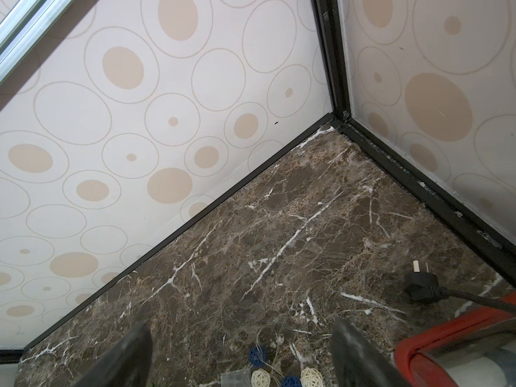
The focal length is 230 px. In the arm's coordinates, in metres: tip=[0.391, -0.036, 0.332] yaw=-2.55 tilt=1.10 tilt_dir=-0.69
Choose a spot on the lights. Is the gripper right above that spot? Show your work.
Lights: pixel (283, 382)
Going straight down, the gripper lands at: (348, 351)
Offset right in the picture ≈ -0.101 m
Offset up in the picture ≈ -0.037 m
Picture right, in the arm's axes = (cos(yaw), sin(yaw)) = (cos(-2.55), sin(-2.55)) = (-0.830, -0.558)
Picture up, in the arm's axes = (-sin(yaw), cos(yaw)) = (0.558, -0.830)
Move = offset right × picture right + offset up × picture up = -0.101 × (-0.830, -0.558) + (-0.037) × (0.558, -0.830) = (0.063, 0.087) m
Goal = tip + move = (0.391, -0.036) + (0.063, 0.087) = (0.454, 0.051) m
Length of the move = √(0.063² + 0.087²) = 0.107 m
Lined up (within 0.02 m)? 0.107 ≥ 0.02, so no
